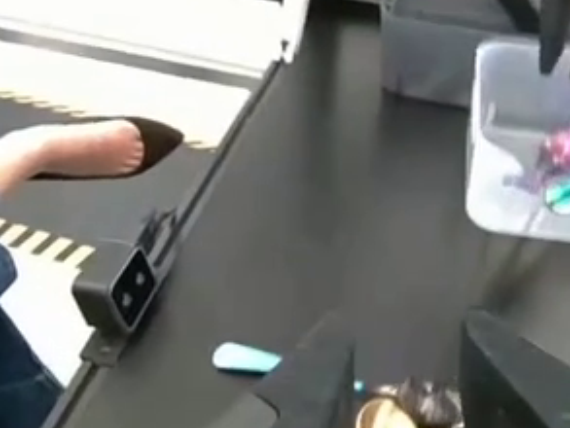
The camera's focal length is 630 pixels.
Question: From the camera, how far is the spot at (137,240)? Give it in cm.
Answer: Approximately 41.3 centimeters.

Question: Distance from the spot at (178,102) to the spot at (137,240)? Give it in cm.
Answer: Approximately 154.4 centimeters.

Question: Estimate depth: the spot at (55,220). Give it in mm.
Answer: Approximately 1506 millimeters.

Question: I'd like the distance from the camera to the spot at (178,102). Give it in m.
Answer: Approximately 1.904 meters.

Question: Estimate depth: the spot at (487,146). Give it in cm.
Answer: Approximately 41.7 centimeters.

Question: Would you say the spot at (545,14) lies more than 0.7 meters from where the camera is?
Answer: No.

